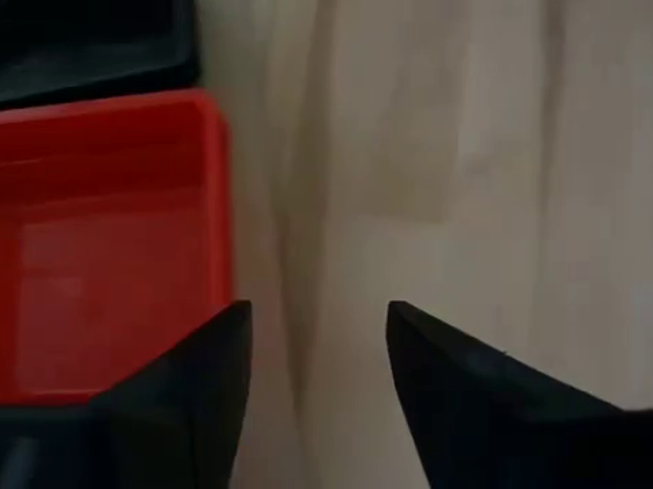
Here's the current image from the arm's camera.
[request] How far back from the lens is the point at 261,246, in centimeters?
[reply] 22.8 cm
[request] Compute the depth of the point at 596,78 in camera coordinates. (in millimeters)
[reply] 255 mm
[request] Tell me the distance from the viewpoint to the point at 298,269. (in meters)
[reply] 0.226 m
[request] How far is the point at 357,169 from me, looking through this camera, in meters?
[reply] 0.240 m
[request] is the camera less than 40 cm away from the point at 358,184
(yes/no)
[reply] Yes
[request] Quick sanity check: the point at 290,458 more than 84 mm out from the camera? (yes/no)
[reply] Yes
